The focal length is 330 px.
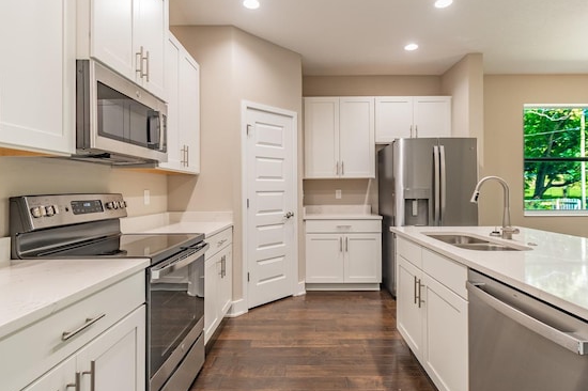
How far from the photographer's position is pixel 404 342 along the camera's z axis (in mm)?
2600

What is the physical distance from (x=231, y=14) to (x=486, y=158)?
12.8ft

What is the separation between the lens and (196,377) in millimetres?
2169

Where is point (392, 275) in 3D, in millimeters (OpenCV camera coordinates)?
(1144, 914, 3750)

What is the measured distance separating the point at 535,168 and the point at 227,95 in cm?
453

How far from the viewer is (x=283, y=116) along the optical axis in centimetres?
373

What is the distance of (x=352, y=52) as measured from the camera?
3882 mm

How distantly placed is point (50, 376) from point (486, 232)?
7.98ft

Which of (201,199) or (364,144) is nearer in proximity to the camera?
(201,199)

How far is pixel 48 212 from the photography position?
61.6 inches

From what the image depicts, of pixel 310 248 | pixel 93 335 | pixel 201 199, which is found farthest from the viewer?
pixel 310 248

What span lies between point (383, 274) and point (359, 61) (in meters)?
2.74

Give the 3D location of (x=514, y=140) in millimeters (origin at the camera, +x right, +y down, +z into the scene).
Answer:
(3204, -800, 4596)

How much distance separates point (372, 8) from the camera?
9.56 ft

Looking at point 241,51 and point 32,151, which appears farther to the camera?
point 241,51

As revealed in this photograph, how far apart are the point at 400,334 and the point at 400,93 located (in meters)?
3.34

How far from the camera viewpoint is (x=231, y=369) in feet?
7.50

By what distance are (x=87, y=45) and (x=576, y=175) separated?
606 cm

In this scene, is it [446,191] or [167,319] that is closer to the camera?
[167,319]

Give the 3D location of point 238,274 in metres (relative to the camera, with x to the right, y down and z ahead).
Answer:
(-0.54, 0.78, 3.30)

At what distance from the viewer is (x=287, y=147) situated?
3.76 metres

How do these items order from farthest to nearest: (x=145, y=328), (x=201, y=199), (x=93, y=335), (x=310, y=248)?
(x=310, y=248) → (x=201, y=199) → (x=145, y=328) → (x=93, y=335)

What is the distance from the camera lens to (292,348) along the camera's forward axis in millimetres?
2549
